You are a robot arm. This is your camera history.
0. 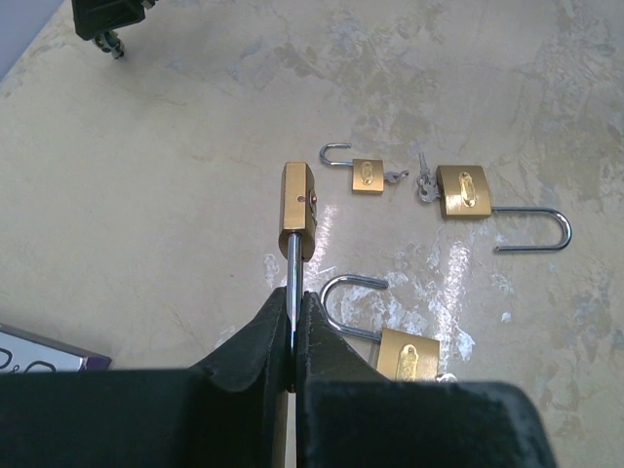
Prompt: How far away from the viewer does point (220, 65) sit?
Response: 45 centimeters

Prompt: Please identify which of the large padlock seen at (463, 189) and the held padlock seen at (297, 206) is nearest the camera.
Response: The held padlock

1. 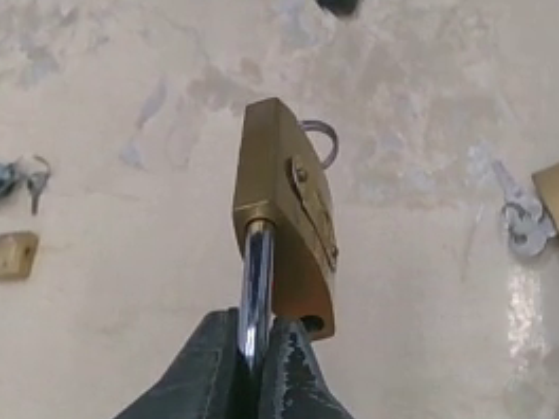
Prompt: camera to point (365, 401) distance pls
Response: 40 centimeters

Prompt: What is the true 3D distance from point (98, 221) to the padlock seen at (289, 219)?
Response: 40 centimeters

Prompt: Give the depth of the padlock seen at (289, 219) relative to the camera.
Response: 14 centimeters

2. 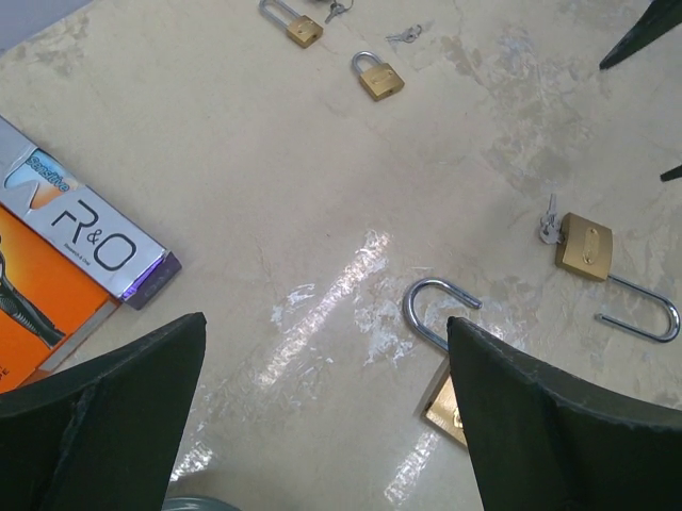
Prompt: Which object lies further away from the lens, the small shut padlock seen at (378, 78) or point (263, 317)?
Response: The small shut padlock seen at (378, 78)

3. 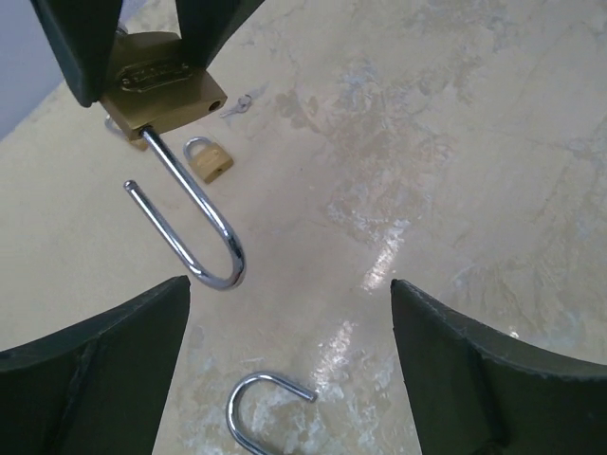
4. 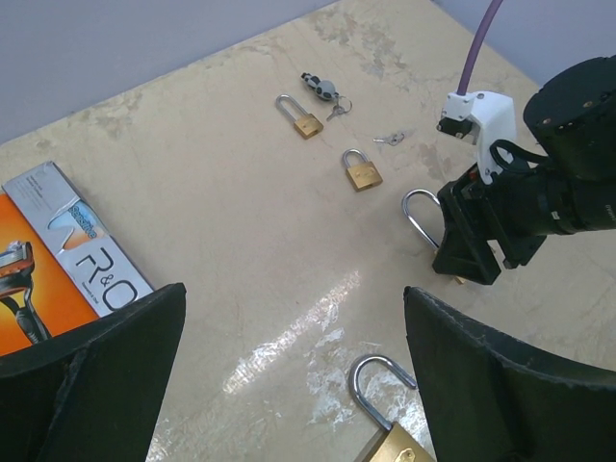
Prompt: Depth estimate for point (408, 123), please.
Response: 53 centimeters

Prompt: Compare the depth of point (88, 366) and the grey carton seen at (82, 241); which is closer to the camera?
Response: Point (88, 366)

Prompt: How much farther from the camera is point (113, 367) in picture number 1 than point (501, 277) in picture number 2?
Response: 9 centimeters

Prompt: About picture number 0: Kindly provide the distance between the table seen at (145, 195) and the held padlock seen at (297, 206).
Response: 31 centimeters

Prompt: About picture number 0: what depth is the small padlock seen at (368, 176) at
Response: 38 centimeters

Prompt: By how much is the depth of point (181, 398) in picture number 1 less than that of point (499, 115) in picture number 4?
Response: 20 centimeters

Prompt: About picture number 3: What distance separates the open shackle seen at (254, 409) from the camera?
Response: 28 centimeters

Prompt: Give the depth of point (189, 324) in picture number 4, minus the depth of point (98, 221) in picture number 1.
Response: -17 centimeters

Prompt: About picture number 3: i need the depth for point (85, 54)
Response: 13 centimeters

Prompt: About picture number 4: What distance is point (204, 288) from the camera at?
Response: 38 centimeters

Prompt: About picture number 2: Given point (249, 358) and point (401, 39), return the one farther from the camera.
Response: Point (401, 39)

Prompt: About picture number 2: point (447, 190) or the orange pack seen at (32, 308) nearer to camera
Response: The orange pack seen at (32, 308)

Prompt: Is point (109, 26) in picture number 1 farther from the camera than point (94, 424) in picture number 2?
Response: Yes

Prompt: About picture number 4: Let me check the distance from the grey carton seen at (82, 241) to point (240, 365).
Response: 18 centimeters

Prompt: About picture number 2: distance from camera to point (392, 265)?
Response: 36 centimeters

